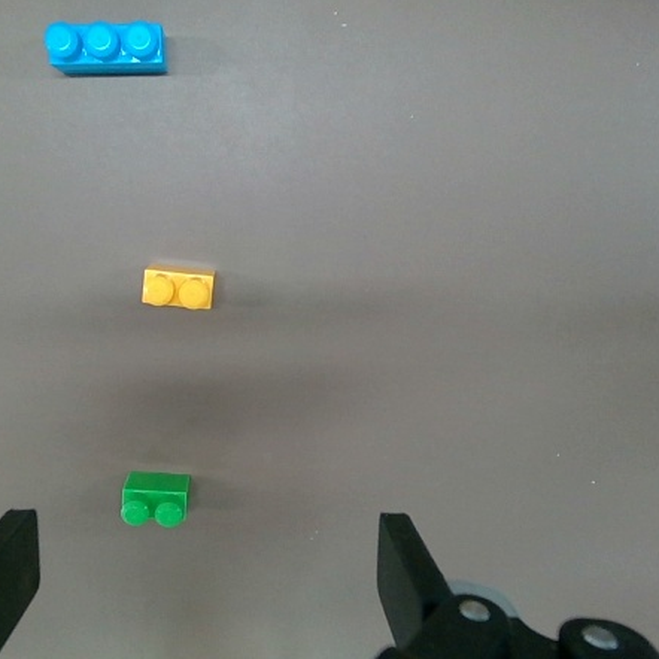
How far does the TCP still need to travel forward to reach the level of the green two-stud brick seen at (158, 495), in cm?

38.6

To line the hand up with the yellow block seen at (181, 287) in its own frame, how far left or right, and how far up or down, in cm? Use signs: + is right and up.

-5.0, 4.9

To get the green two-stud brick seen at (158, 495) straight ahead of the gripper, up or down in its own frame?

down

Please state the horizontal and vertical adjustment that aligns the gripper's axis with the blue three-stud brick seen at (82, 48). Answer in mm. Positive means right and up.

-126, 248

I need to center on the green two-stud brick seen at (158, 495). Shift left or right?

left

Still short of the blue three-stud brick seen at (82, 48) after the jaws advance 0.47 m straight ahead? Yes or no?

no

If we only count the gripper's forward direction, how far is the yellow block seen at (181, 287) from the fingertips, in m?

0.359

